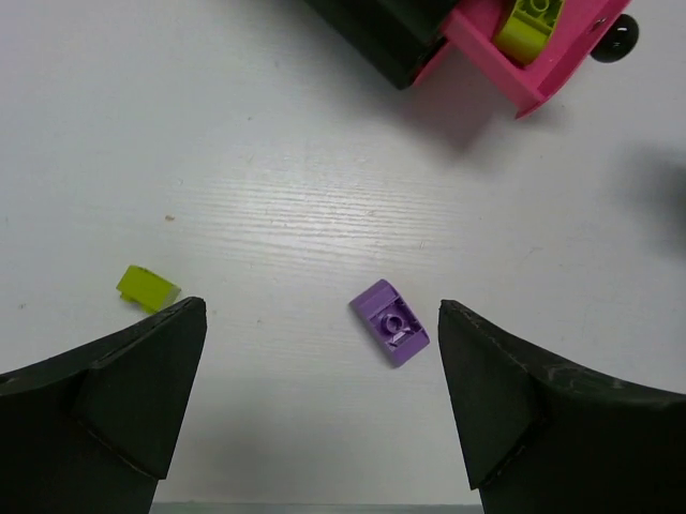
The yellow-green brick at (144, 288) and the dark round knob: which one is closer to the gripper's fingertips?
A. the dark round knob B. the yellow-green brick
B
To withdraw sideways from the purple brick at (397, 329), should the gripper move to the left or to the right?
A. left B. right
A
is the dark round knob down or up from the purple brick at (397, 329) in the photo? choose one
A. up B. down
A
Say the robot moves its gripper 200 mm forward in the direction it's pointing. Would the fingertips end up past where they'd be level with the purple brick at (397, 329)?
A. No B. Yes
B
